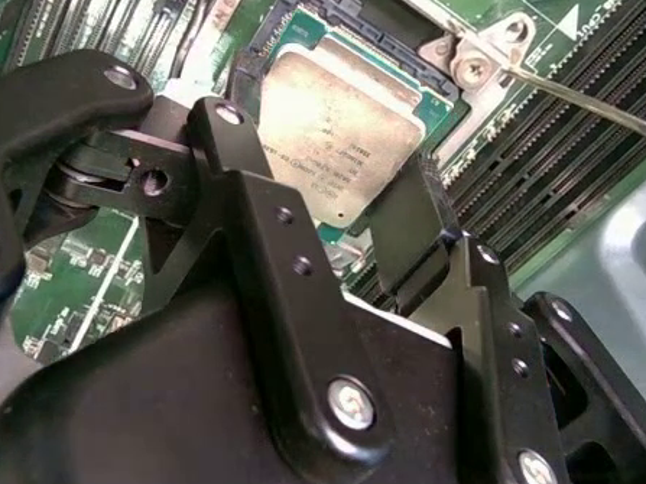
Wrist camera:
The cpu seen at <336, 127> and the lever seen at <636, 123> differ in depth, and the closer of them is the lever.
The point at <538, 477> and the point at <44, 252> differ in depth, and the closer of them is the point at <538, 477>.
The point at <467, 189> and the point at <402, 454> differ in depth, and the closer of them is the point at <402, 454>.
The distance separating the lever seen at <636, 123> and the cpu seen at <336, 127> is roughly 68 millimeters.
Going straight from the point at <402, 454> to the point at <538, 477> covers 18 millimeters.
